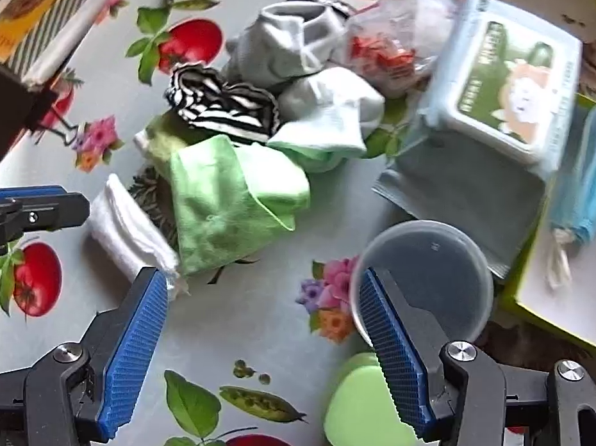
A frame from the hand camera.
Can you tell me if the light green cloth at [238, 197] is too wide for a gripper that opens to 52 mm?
Yes.

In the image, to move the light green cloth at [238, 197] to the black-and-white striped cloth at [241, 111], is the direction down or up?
Up.

